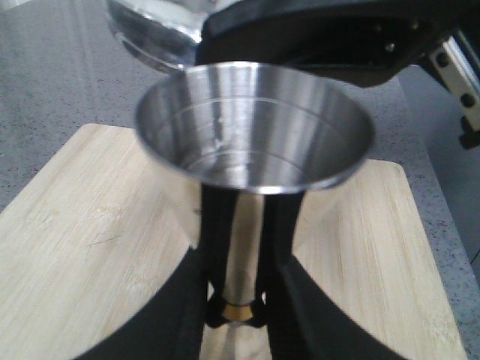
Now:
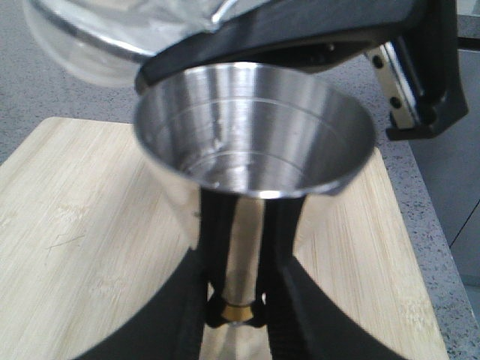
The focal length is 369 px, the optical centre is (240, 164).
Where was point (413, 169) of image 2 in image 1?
[435, 189]
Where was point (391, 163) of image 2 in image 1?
[413, 182]
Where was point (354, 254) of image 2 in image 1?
[379, 267]
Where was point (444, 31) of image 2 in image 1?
moved
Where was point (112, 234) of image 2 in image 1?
[148, 235]
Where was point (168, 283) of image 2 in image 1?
on the gripper
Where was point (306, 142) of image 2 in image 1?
moved
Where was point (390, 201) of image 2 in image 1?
[414, 218]
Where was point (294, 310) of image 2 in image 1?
on the gripper
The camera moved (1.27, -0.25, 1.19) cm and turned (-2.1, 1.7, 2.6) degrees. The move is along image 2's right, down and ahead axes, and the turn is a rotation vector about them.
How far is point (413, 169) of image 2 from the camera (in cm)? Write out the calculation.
Match in image 1: (435, 189)
Lens distortion: small
With the camera's turn undone = (435, 189) rotated by (2.1, -1.7, -2.6) degrees = (422, 167)
Parallax in x = 422 - 413 = 9 px, too small to triangulate
Estimated depth ≈ 31.0 cm
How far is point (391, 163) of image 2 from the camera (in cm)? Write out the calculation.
Match in image 1: (413, 182)
Lens distortion: small
With the camera's turn undone = (413, 182) rotated by (2.1, -1.7, -2.6) degrees = (400, 161)
Parallax in x = 400 - 391 = 9 px, too small to triangulate
Estimated depth ≈ 31.5 cm
